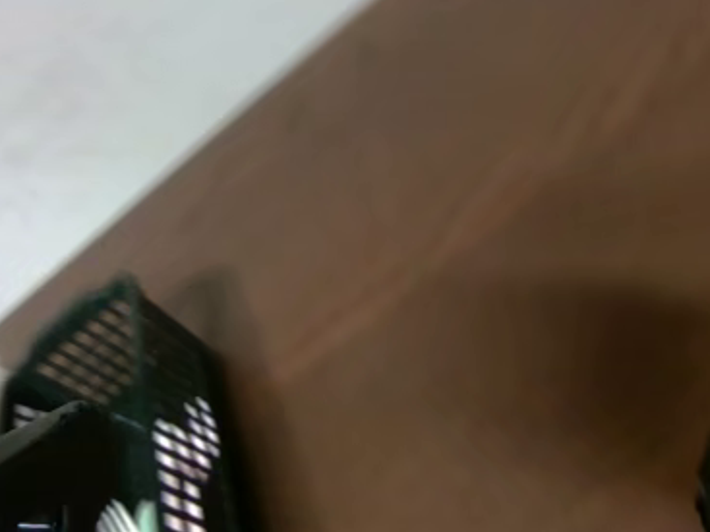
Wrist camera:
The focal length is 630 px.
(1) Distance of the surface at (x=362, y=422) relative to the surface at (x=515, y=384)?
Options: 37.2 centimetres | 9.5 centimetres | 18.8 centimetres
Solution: 9.5 centimetres
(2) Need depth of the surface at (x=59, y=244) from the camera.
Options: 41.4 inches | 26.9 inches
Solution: 26.9 inches
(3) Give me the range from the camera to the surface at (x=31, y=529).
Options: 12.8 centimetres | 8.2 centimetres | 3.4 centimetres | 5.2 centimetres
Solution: 8.2 centimetres
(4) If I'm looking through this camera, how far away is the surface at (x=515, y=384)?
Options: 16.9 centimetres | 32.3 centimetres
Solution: 32.3 centimetres
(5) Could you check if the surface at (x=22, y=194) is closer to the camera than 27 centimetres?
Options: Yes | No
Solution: No
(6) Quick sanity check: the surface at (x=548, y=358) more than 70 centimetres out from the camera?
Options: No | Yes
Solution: No
